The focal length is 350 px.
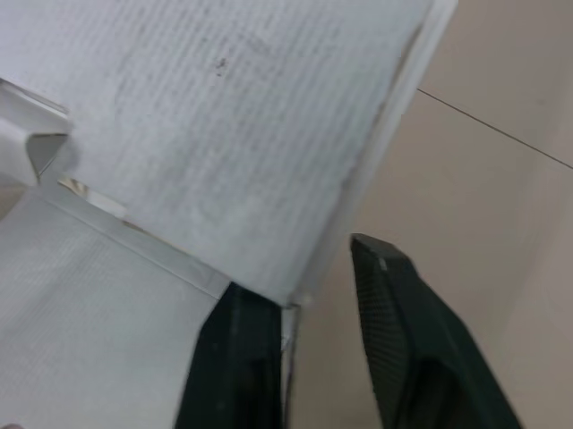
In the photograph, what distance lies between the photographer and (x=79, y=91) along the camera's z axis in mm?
72

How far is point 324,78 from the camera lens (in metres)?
0.07

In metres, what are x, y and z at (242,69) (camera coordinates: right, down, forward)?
(-0.009, -0.030, 0.071)

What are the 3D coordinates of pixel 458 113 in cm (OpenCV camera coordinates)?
(10.0, -6.0, 20.3)

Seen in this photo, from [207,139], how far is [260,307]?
0.03 meters

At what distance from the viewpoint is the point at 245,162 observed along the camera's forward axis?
6.7 centimetres

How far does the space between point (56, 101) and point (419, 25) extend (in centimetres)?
7.5

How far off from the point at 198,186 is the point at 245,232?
13 mm

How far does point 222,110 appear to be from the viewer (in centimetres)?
6.9

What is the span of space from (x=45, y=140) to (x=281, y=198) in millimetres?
47

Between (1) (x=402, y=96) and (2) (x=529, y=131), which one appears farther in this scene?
(2) (x=529, y=131)

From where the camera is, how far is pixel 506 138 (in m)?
0.20

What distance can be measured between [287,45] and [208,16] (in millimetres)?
18

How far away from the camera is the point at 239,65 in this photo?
0.07m

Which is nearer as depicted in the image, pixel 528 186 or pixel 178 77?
pixel 178 77

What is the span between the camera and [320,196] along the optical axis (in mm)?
66

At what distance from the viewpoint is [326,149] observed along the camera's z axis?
0.221 feet

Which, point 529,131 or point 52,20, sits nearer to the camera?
point 52,20

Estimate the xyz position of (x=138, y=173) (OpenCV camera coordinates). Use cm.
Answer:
(-2.9, -0.8, 6.9)

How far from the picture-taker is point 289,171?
67 mm
